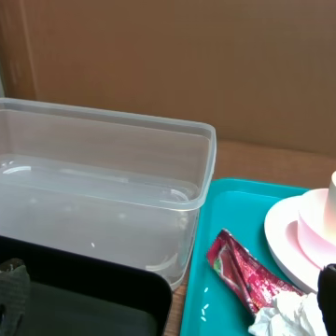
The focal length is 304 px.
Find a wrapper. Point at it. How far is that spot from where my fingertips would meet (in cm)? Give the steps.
Where the fingertips would meet: pixel (172, 276), depth ≈ 9.5 cm
Wrapper: pixel (244, 271), depth ≈ 27.9 cm
Forward = object depth - fingertip depth = 27.9 - 9.5 = 18.4 cm
Right of the fingertips ≈ 6.4 cm
Down from the fingertips ≈ 6.0 cm
Straight-line distance = √(forward² + right² + down²) = √(18.4² + 6.4² + 6.0²) = 20.4 cm
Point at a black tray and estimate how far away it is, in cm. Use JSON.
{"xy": [62, 280], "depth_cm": 27.5}
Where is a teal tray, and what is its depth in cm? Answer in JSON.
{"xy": [198, 280], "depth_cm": 29.3}
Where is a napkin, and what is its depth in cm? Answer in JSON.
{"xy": [281, 319], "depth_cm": 20.7}
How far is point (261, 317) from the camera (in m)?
0.220
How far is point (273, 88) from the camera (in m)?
0.555
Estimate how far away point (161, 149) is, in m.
0.403
